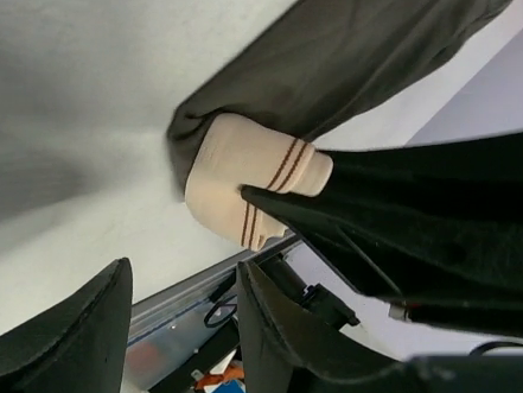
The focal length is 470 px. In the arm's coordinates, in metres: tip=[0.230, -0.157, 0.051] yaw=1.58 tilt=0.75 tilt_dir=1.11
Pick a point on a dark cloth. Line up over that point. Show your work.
Dark cloth: at (400, 7)
Going straight down, the gripper lands at: (109, 175)
Error right in the image ≈ 0.132 m
Error up in the image ≈ 0.003 m
Image right, in the arm's axes = (cos(yaw), sin(yaw)) = (cos(1.58), sin(1.58)) = (-0.009, 1.000)
Image up, in the arm's axes = (-sin(yaw), cos(yaw)) = (-1.000, -0.009)
Move = error right * image right + error up * image up = 0.132 * (-0.009, 1.000) + 0.003 * (-1.000, -0.009) = (-0.004, 0.132) m
Target = tip + move = (0.230, -0.157) + (-0.004, 0.132) = (0.226, -0.025) m
Distance to move = sqrt((-0.004)^2 + 0.132^2) = 0.132 m
Lined up to begin with (within 0.02 m)? 0.132 >= 0.02, so no
